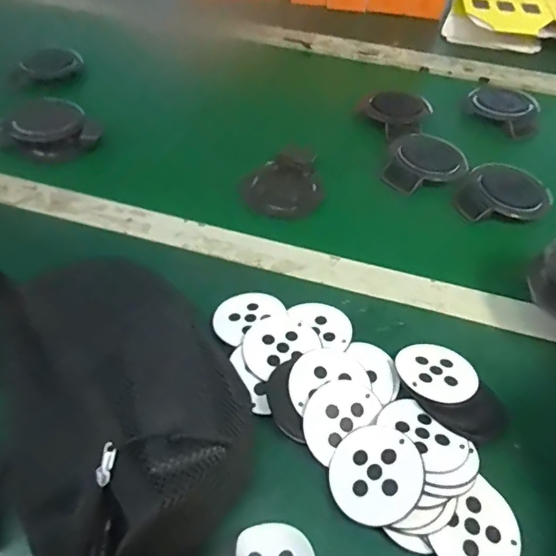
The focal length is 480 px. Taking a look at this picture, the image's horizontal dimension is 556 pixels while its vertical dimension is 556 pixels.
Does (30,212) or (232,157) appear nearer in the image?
(30,212)

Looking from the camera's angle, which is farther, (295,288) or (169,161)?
(169,161)

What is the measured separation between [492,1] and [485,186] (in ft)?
1.358

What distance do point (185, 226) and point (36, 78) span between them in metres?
0.332

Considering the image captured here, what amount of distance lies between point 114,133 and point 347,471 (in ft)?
1.772

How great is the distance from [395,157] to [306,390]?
310 millimetres

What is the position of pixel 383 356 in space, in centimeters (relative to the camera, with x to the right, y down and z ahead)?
(8.6, 6.4, 38.9)

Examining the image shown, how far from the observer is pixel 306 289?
0.437m

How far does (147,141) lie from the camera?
0.691 metres

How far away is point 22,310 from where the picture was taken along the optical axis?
35.0 cm

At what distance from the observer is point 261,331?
39.0 cm

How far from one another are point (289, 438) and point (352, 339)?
0.326 ft

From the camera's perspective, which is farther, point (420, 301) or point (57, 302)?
point (420, 301)

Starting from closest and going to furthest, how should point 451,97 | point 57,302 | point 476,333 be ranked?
1. point 57,302
2. point 476,333
3. point 451,97

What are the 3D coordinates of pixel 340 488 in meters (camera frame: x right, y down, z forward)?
(0.041, 0.140, 0.320)

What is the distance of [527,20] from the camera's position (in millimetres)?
717

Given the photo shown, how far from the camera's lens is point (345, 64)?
0.731 meters

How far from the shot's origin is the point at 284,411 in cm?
34.8

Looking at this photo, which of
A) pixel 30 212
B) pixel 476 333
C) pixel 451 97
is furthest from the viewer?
pixel 451 97

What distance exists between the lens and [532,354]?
387 mm

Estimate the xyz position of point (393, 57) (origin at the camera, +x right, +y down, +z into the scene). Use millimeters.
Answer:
(171, -325, 708)

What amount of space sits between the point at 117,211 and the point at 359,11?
55.8cm

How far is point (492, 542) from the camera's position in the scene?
30.4 centimetres
